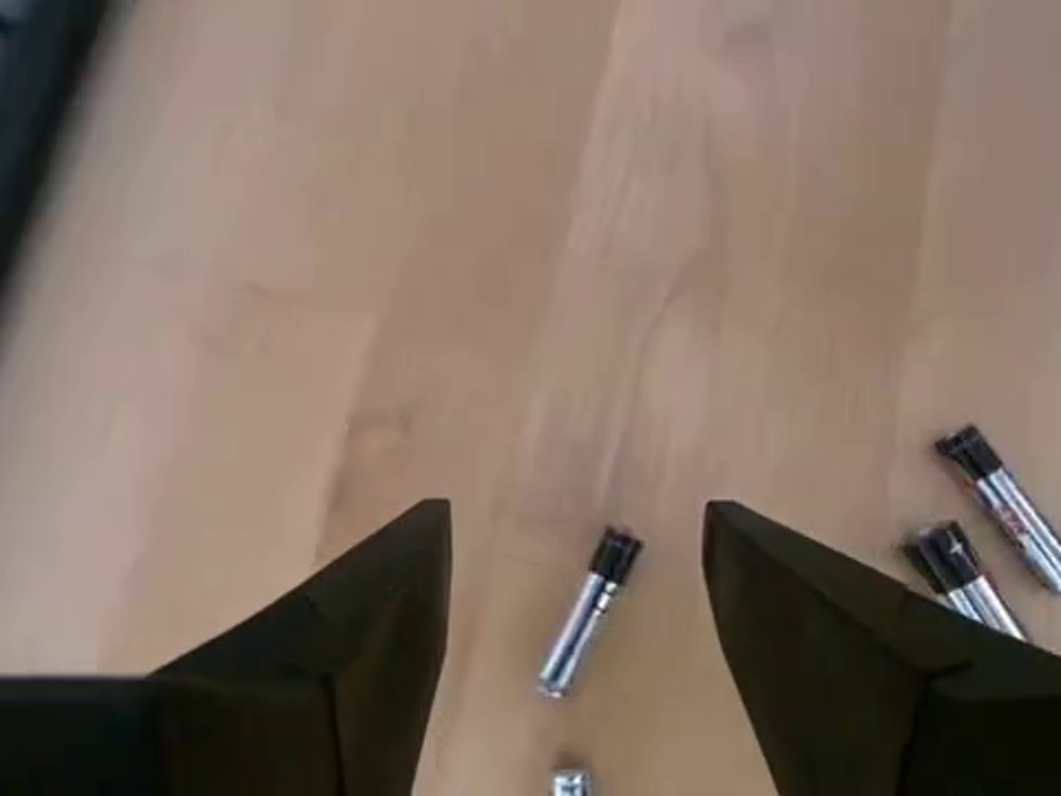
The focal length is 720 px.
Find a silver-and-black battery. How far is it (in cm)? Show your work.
Location: (617, 551)
Edges: (546, 692), (626, 532)
Size in the image = √((626 − 546)² + (692 − 532)²) = 179 px
Actual size ≈ 4.2 cm
Distance from the camera = focal length × actual size / size in the image = 720 × 4.2 / 179 = 16.9 cm
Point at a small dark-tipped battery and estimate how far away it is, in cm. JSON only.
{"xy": [936, 549], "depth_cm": 16.3}
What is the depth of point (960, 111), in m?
0.193
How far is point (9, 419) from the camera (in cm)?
20.5
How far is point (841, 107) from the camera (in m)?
0.197
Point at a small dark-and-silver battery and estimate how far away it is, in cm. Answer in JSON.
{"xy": [967, 449], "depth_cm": 16.9}
